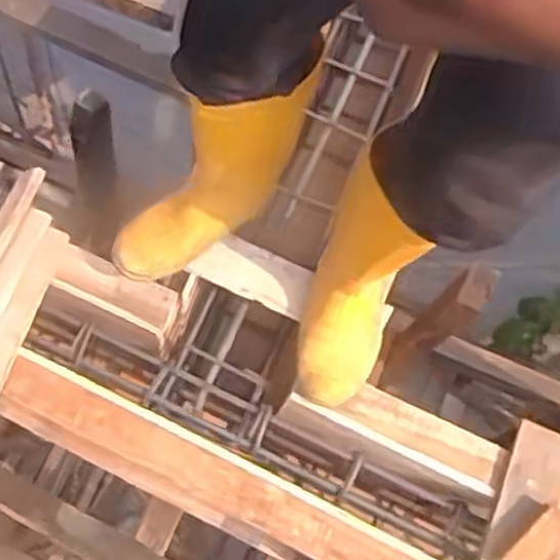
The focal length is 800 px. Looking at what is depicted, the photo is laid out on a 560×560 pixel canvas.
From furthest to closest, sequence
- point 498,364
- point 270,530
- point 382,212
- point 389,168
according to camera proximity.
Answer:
1. point 498,364
2. point 270,530
3. point 382,212
4. point 389,168

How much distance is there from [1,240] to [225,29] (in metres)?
0.602

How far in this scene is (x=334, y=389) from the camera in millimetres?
1122

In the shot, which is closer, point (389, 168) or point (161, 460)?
point (389, 168)

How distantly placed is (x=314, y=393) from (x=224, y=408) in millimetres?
139

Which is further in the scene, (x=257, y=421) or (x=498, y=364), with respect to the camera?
(x=498, y=364)

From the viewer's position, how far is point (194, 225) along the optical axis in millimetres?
1086

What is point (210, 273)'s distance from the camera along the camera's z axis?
114.9 centimetres

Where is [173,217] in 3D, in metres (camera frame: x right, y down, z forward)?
(-0.147, -0.085, 1.084)

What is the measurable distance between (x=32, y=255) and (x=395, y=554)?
62.9cm

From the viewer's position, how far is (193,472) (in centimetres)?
108.3

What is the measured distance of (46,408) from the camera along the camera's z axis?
1070 millimetres

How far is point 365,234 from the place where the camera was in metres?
0.992

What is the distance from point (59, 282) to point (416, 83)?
0.678m

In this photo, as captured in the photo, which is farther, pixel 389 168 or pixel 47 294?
pixel 47 294

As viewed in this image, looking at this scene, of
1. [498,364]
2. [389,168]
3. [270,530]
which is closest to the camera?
[389,168]

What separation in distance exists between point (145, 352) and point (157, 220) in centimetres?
23.8

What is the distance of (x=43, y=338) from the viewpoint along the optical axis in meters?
1.120

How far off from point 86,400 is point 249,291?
273mm

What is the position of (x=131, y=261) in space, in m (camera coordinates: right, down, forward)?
(-0.200, -0.025, 1.062)

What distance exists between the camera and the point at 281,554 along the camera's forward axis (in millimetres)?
1369

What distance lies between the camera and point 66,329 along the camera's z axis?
1.149 m

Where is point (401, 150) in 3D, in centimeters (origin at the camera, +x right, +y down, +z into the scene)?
(11.4, -12.7, 81.0)
